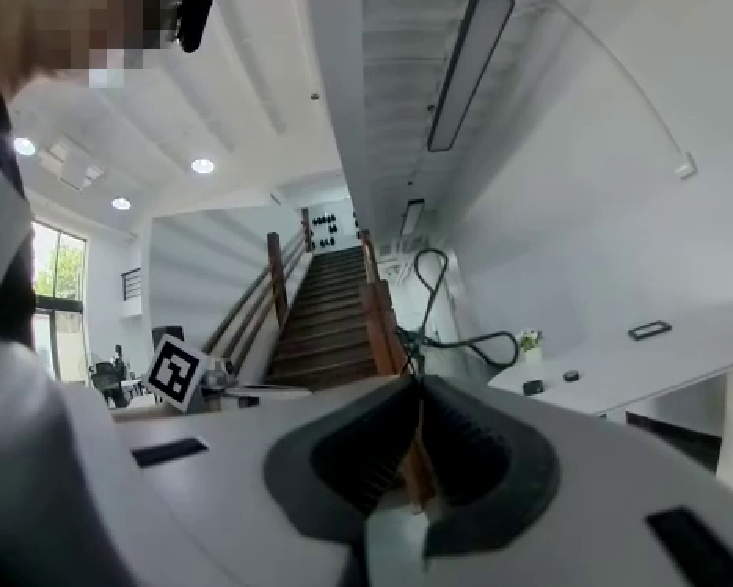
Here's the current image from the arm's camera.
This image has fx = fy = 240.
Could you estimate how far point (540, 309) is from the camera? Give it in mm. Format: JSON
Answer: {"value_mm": 1640}
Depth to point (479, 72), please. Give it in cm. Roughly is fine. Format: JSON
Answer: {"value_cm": 85}
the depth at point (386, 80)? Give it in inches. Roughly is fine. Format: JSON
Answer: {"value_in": 50}
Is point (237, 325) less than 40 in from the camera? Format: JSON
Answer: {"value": false}
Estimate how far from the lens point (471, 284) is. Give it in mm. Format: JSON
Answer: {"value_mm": 3059}
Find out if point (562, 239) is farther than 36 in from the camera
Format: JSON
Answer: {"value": true}
